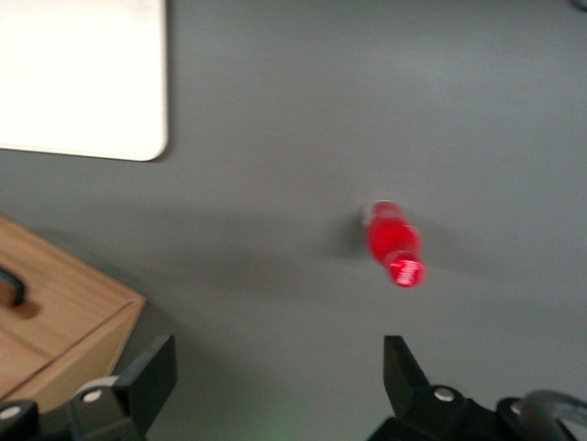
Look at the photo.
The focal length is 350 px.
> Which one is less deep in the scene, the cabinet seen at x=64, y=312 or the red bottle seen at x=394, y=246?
red bottle
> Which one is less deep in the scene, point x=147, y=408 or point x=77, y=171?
point x=147, y=408
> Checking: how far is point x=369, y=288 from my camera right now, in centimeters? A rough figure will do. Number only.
51
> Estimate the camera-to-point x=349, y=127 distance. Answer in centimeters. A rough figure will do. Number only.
46
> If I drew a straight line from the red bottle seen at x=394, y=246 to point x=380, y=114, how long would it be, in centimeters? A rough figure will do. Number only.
20
